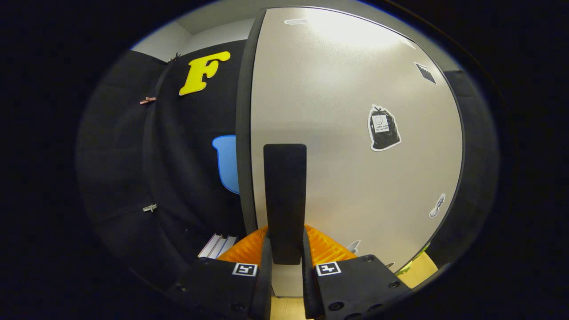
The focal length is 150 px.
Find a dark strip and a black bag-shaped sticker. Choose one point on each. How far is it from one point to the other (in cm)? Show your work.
Dark strip: pixel (283, 156), depth ~ 9.1 cm
Black bag-shaped sticker: pixel (382, 126), depth ~ 12.0 cm
Offset across the image ~ 10.6 cm
Depth offset = 12.0 - 9.1 = 2.9 cm
Total distance = sqrt(offset across the image**2 + depth offset**2) = sqrt(10.6**2 + 2.9**2) = 11.0 cm
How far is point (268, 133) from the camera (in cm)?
12.1
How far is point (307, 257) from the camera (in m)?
0.079
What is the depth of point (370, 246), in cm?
14.7
